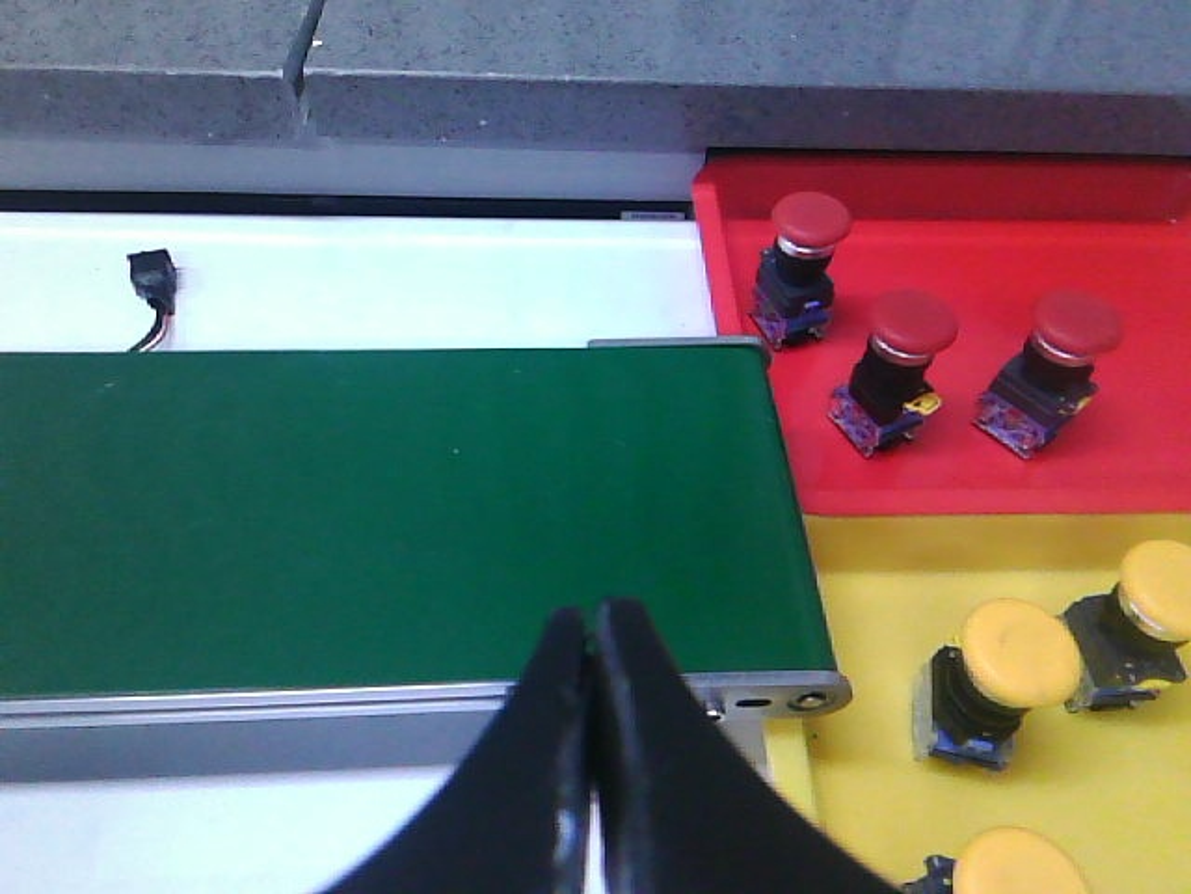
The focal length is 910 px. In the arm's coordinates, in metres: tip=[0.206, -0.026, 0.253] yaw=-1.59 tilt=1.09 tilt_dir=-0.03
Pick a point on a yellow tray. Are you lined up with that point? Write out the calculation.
Yellow tray: pixel (1098, 783)
Where the gripper would land if it went straight down: below the picture
Error right in the picture ≈ 0.187 m
Error up in the picture ≈ 0.076 m
Picture right, in the arm's axes = (cos(yaw), sin(yaw)) = (cos(-1.59), sin(-1.59)) = (-0.019, -1.000)
Picture up, in the arm's axes = (-sin(yaw), cos(yaw)) = (1.000, -0.019)
Move = error right × picture right + error up × picture up = 0.187 × (-0.019, -1.000) + 0.076 × (1.000, -0.019) = (0.072, -0.188) m
Goal = tip + move = (0.206, -0.026) + (0.072, -0.188) = (0.278, -0.214) m
Distance to move = √(0.072² + (-0.188)²) = 0.201 m
Lined up (within 0.02 m)? 0.201 ≥ 0.02, so no
